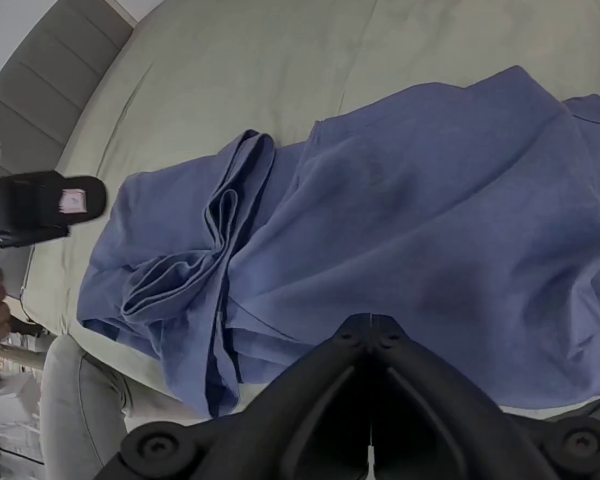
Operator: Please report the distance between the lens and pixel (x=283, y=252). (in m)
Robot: Approx. 0.197 m.
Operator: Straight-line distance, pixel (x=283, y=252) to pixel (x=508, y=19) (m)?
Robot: Approx. 0.254 m.
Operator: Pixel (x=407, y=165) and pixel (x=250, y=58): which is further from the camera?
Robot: Pixel (x=250, y=58).
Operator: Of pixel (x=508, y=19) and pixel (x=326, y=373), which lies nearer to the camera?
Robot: Pixel (x=326, y=373).
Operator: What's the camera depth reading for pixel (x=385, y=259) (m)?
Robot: Approx. 0.155 m.
